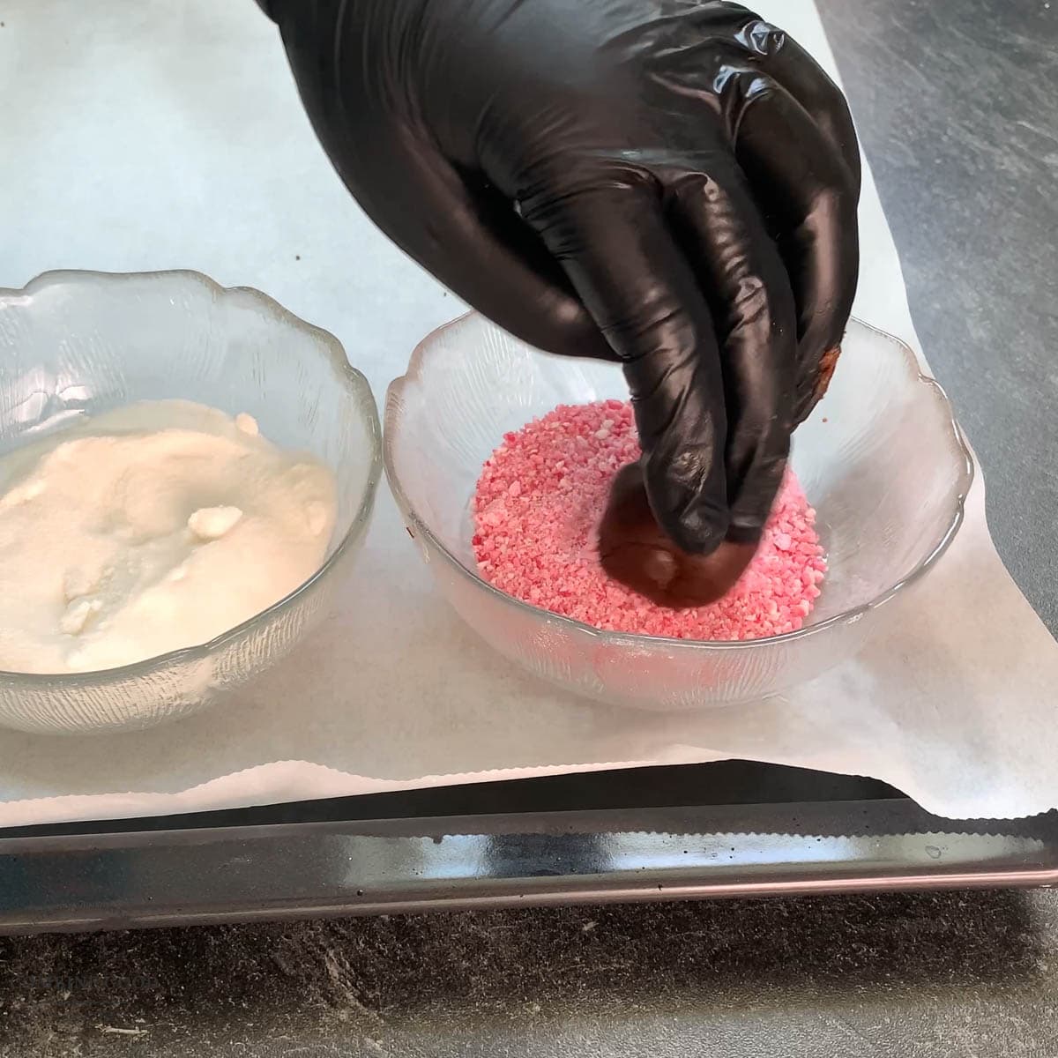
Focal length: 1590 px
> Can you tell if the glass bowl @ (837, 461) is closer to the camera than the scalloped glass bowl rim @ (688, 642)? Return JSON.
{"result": false}
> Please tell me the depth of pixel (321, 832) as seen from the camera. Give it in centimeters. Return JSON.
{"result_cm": 36.5}
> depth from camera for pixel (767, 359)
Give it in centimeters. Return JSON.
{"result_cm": 34.2}
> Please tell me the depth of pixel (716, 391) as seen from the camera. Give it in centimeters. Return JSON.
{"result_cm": 34.2}
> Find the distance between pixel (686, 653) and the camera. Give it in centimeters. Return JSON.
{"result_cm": 34.4}
